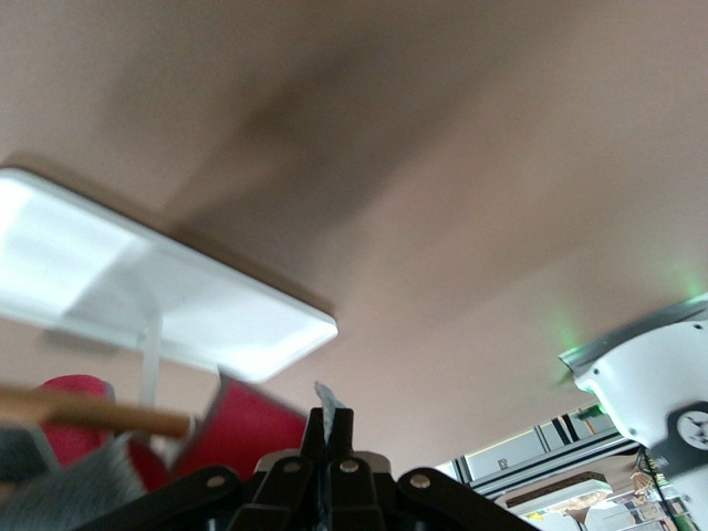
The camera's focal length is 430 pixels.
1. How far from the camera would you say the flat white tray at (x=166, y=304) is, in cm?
29.4 cm
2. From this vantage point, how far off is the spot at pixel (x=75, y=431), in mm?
194 mm
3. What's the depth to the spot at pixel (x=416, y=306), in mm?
368 mm
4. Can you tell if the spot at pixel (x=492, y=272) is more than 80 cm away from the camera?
No
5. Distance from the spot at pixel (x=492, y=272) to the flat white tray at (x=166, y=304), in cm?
25.1 cm
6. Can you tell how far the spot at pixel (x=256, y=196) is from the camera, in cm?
24.3 cm
